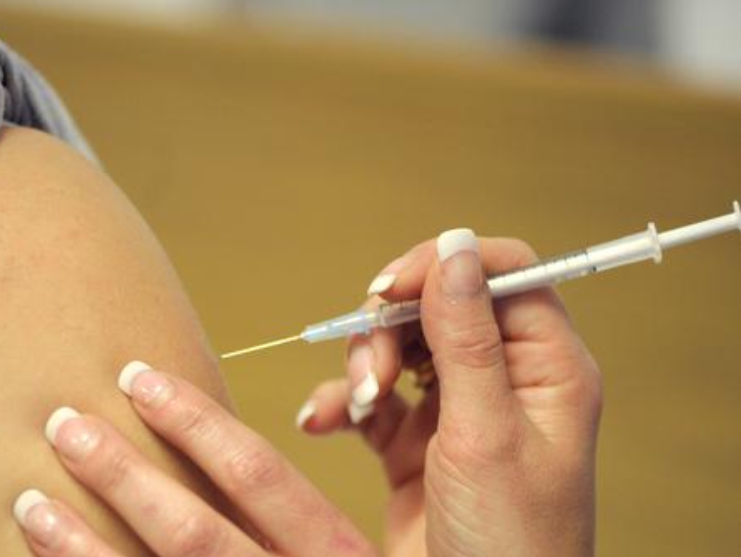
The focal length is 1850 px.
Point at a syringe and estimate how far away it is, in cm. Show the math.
Position in the image: (524, 275)
Endpoints: (225, 354), (738, 220)
Size in pixels = √((738 − 225)² + (354 − 220)²) = 530 px
Real size ≈ 14.9 cm
Distance = focal length × real size ÷ size in pixels = 1850 × 14.9 ÷ 530 = 52.0 cm
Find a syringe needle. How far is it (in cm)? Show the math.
Position in the image: (261, 346)
Endpoints: (220, 356), (301, 336)
Size in pixels = √((301 − 220)² + (356 − 336)²) = 83 px
Real size ≈ 2.3 cm
Distance = focal length × real size ÷ size in pixels = 1850 × 2.3 ÷ 83 = 51.3 cm
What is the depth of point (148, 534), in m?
0.456
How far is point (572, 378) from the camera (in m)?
0.530
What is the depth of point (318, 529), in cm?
47.4
